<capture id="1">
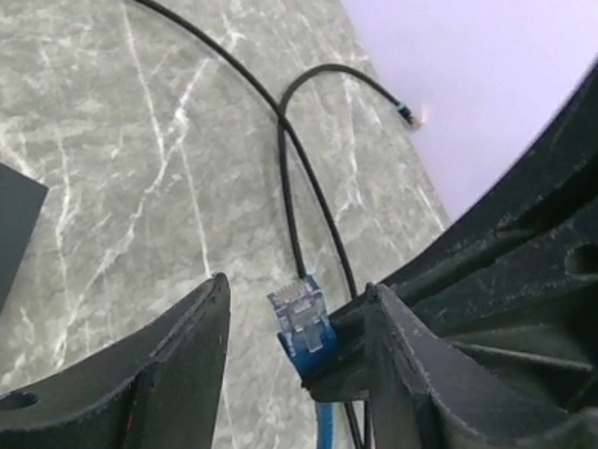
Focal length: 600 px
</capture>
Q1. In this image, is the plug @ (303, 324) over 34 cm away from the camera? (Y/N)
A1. N.

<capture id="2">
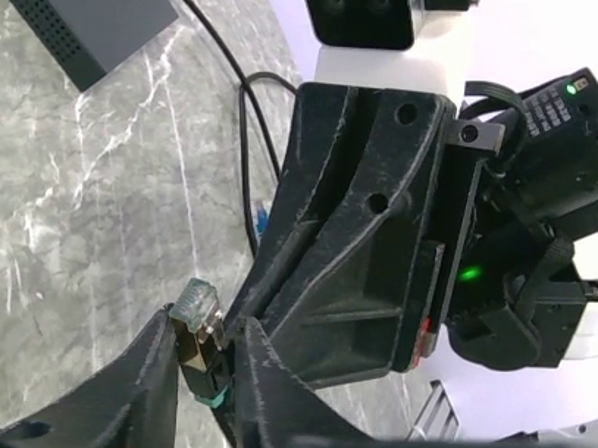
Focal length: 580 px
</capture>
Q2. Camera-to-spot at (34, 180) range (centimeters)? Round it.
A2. About 31 cm.

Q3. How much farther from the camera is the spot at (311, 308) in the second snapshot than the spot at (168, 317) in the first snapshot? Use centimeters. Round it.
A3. 7 cm.

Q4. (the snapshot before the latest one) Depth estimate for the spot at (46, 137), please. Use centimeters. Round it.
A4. About 37 cm.

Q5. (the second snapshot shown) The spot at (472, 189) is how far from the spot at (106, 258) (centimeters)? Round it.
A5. About 22 cm.

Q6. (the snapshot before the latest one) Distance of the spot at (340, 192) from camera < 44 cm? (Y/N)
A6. N.

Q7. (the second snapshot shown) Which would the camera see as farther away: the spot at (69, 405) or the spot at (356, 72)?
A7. The spot at (356, 72).

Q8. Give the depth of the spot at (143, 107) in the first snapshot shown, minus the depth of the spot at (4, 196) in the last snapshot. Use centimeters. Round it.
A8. 15 cm.

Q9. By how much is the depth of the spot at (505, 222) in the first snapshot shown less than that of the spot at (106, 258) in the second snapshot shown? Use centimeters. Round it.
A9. 19 cm.

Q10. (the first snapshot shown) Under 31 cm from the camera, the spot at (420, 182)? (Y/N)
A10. N.

